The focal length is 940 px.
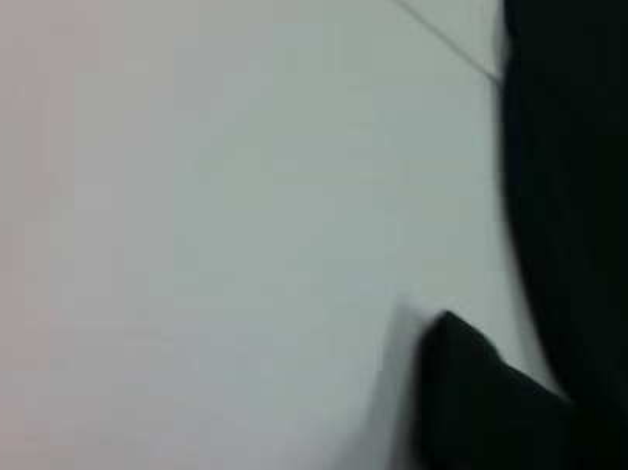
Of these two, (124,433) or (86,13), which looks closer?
(124,433)

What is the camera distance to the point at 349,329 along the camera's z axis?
9.92 inches

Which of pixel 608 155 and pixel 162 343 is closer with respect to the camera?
pixel 162 343

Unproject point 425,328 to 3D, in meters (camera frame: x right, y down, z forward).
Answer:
(0.032, 0.027, 0.273)

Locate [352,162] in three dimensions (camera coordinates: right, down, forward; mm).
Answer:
(12, -23, 292)

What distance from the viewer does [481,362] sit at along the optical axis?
0.910 ft

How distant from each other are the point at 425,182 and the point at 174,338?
5.03 inches

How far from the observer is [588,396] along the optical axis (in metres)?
0.30

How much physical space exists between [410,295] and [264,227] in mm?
53

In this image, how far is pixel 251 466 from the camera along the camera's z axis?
208 millimetres

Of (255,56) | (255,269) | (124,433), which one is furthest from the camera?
(255,56)

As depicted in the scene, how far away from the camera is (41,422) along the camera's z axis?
0.18 meters

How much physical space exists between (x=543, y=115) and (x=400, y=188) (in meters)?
0.11

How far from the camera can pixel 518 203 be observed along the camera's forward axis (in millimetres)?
339

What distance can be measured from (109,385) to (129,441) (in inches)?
0.48

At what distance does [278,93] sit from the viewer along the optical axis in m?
0.29

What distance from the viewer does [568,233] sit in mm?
347

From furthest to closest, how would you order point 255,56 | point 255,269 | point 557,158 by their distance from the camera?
point 557,158
point 255,56
point 255,269

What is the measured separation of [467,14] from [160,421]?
0.26 m

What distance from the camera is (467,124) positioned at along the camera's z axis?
0.35 meters

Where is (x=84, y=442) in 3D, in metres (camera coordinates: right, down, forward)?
(-0.044, 0.040, 0.186)

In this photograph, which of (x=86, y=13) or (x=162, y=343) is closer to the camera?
(x=162, y=343)
